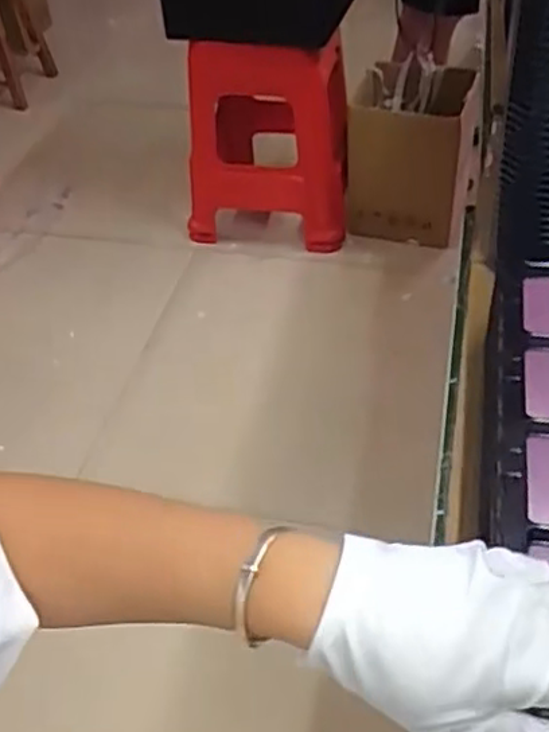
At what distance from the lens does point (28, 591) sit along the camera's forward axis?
0.40 m

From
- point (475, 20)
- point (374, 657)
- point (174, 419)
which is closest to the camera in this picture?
point (374, 657)

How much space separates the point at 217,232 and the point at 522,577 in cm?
151.1

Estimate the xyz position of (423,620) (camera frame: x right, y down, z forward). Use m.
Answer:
(0.067, 0.115, 0.359)

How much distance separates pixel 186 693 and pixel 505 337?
0.83 metres

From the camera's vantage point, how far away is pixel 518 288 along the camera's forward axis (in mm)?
594

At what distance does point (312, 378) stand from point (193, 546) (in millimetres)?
1424

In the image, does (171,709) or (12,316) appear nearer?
(171,709)

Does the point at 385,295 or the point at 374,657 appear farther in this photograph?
the point at 385,295

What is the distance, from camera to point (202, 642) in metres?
1.17

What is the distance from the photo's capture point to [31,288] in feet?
6.39

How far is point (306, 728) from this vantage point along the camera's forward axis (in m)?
1.09

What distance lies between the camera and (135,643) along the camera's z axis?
118.4 centimetres

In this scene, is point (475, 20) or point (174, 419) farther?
point (174, 419)

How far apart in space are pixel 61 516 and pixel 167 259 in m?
1.47

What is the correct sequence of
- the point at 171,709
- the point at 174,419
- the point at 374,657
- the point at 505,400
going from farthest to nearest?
1. the point at 174,419
2. the point at 171,709
3. the point at 505,400
4. the point at 374,657

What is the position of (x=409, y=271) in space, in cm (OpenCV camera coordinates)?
(31.0, -21.7, 183.3)

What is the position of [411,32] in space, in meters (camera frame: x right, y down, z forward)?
(0.289, -0.702, 1.699)

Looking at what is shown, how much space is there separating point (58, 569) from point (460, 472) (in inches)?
12.11

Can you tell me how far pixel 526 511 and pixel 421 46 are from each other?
4.786 feet

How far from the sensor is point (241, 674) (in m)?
1.15

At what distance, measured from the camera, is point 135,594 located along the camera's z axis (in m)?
0.40

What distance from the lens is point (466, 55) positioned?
70.97 inches
